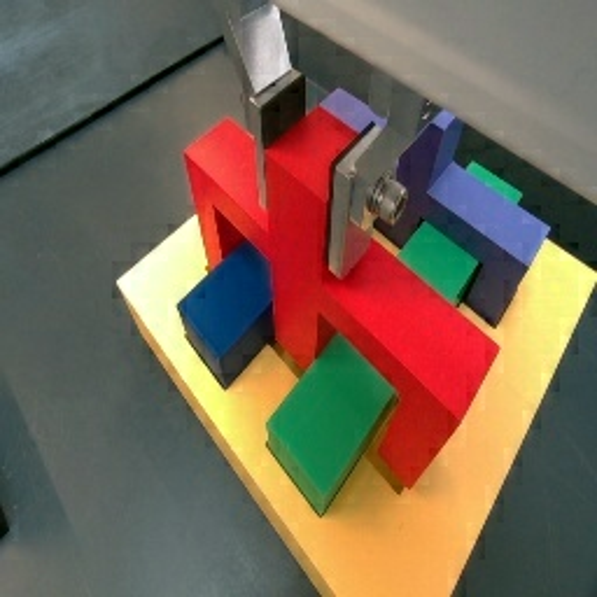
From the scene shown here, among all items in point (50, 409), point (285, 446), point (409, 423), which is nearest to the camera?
point (409, 423)

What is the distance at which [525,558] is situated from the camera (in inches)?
8.49

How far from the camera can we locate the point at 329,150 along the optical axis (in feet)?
0.430

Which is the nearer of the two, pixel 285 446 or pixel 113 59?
pixel 285 446

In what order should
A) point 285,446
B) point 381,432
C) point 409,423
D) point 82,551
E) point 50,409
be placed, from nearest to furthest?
point 409,423 → point 285,446 → point 381,432 → point 82,551 → point 50,409

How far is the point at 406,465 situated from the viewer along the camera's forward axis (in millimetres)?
165

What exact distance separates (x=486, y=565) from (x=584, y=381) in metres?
0.134

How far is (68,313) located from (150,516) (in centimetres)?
14.9

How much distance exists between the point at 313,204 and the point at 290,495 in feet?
0.375

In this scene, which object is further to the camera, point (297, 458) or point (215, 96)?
point (215, 96)

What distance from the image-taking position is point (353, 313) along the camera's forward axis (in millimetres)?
140

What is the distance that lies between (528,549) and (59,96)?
1.682 feet

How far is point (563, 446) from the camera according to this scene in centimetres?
24.5

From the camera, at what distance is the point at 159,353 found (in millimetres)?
238

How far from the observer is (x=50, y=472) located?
9.46 inches

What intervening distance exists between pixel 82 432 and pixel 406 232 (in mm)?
246

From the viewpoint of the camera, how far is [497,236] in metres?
0.201

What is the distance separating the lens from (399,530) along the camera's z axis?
17.4cm

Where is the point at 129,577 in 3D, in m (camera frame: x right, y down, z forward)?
(-0.096, 0.124, 0.213)

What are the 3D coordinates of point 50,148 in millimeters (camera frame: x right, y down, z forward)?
(-263, -122, 391)

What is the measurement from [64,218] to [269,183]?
0.966 ft

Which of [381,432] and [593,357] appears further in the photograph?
[593,357]

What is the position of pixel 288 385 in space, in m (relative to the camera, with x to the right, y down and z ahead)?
(-0.002, 0.038, 0.208)
